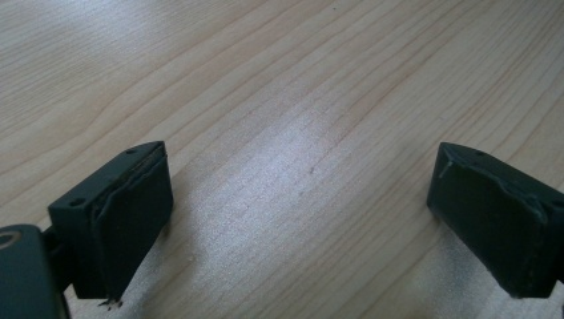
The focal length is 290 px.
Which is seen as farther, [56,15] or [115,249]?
[56,15]

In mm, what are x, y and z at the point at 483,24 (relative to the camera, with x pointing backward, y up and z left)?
(-136, 64, -95)

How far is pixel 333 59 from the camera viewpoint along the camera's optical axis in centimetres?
12.6

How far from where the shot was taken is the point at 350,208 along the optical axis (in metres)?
0.100

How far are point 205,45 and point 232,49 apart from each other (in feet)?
0.040

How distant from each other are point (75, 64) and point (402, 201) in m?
0.144

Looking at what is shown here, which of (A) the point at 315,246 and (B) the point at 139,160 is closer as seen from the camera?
(B) the point at 139,160

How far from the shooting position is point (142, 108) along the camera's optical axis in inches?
4.51

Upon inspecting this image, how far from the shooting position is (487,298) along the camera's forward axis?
8.9cm

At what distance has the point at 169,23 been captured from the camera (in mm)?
133

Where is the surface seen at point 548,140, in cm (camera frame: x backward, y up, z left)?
(-11.1, 0.8, -10.4)

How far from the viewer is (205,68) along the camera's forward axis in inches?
4.84

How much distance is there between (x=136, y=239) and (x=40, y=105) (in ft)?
0.278

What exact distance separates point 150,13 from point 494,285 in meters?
0.175

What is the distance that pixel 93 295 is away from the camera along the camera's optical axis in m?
0.061

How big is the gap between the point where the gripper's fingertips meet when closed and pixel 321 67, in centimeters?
4.4

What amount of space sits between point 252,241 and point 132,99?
7.5 centimetres

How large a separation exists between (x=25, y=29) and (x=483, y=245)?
0.632 ft

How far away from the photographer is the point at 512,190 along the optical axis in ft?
0.198

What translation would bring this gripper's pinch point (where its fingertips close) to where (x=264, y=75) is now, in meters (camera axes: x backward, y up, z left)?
(-0.010, 0.038, 0.017)

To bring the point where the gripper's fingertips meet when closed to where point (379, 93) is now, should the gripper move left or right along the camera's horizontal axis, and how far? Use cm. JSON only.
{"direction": "right", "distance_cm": 3.0}

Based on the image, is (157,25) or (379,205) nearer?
(379,205)

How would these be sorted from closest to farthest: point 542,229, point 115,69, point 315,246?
1. point 542,229
2. point 315,246
3. point 115,69

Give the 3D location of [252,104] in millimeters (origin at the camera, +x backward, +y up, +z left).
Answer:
(-116, 22, 12)

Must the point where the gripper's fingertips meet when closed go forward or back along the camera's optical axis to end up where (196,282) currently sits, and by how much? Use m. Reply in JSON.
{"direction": "back", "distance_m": 0.022}

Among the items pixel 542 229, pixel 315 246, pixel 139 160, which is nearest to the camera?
pixel 542 229

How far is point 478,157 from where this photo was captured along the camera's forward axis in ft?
0.243
